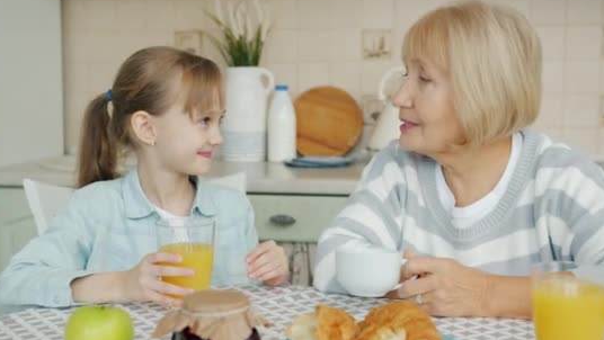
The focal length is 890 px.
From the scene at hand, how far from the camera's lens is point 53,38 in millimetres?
2988

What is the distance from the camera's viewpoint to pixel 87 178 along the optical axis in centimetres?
186

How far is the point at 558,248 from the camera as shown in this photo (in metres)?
1.52

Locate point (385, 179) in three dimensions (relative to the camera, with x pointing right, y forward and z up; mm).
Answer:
(156, 1651, -18)

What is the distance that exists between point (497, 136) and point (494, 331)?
1.45 feet

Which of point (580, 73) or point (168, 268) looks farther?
point (580, 73)

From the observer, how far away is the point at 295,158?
280 cm

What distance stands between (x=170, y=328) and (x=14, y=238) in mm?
1849

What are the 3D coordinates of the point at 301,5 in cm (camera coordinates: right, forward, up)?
(0, 291, 54)

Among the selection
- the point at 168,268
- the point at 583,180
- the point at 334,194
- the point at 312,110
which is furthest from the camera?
the point at 312,110

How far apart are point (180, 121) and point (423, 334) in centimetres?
89

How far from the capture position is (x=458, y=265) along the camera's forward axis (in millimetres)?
1327

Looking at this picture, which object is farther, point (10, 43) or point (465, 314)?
point (10, 43)

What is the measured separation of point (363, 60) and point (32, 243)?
5.27ft

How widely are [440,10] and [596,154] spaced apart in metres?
1.43

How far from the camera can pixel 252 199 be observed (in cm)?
246

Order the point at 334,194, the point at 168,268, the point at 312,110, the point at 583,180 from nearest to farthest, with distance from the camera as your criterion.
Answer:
the point at 168,268
the point at 583,180
the point at 334,194
the point at 312,110

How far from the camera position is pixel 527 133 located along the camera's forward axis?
1618mm

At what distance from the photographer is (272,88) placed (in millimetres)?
2858

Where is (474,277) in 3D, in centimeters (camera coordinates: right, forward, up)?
(26, 132, -16)

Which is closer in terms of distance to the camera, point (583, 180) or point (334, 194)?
point (583, 180)

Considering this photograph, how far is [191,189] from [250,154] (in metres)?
1.05

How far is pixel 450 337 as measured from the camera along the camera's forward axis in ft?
3.65
